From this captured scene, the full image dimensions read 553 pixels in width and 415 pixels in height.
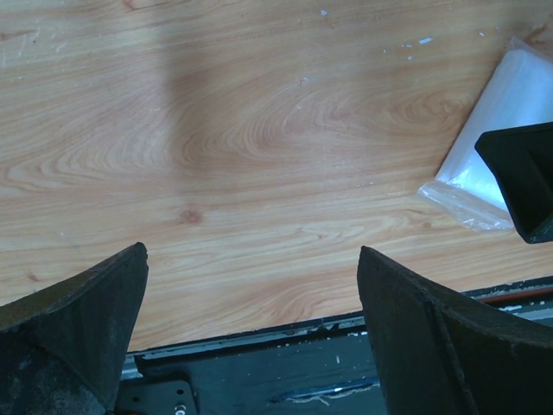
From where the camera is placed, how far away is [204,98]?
9.49 inches

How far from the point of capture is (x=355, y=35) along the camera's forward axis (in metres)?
0.240

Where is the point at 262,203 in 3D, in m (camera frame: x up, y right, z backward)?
(0.003, -0.011, -0.277)

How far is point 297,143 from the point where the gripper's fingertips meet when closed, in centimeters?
13.3

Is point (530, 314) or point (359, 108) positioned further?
point (530, 314)

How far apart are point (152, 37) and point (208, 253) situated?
0.155 m

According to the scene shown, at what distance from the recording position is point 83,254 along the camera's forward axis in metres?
0.271

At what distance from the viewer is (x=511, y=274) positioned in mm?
339

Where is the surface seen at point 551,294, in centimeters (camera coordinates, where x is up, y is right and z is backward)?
(-8.1, 25.4, -35.8)

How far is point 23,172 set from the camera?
241mm

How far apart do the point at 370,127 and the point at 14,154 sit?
24.2cm

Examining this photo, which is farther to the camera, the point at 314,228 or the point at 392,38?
the point at 314,228

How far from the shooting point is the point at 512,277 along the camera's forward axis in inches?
13.43

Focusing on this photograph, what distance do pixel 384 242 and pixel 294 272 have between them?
7.6 centimetres

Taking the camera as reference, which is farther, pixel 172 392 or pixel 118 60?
pixel 172 392

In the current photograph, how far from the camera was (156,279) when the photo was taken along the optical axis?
0.947 ft

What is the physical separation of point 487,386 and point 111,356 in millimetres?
97

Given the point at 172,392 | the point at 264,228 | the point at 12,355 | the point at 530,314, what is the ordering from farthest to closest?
the point at 530,314
the point at 172,392
the point at 264,228
the point at 12,355

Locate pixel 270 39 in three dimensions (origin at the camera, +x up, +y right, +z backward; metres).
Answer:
(0.105, -0.004, -0.233)

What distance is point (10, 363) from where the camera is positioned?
0.062 m

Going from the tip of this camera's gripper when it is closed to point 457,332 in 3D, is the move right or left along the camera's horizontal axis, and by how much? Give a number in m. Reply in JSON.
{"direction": "right", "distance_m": 0.048}

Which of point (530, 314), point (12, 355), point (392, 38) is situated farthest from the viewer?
point (530, 314)

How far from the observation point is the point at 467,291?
13.43 inches

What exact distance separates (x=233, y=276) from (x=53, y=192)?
5.75 inches

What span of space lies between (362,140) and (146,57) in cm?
15.4

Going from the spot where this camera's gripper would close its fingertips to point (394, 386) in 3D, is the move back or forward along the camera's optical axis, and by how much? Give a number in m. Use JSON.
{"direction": "back", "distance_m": 0.037}

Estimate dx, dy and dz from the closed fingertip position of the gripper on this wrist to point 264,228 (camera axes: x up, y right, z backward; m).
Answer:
(0.003, 0.001, -0.137)
